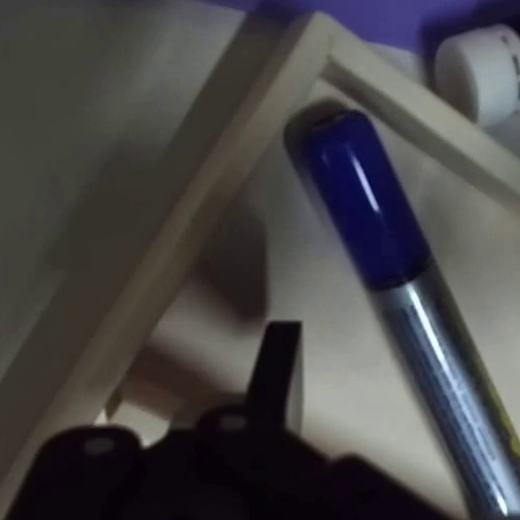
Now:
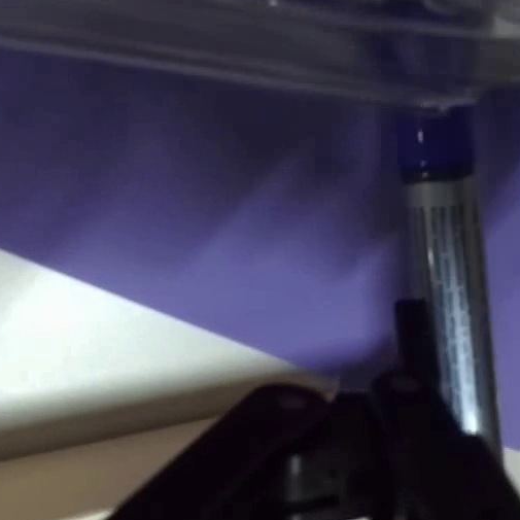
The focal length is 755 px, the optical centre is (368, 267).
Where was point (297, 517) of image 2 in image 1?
on the gripper
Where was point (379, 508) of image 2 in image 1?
on the gripper
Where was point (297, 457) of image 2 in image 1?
on the gripper
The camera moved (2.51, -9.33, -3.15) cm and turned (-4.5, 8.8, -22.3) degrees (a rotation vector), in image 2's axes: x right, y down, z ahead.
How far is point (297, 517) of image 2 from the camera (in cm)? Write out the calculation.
Same point in image 1: it moves with the camera, so can't triangulate
Depth ≈ 11.8 cm
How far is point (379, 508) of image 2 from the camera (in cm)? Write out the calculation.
Same point in image 1: it moves with the camera, so can't triangulate
Depth ≈ 12.3 cm
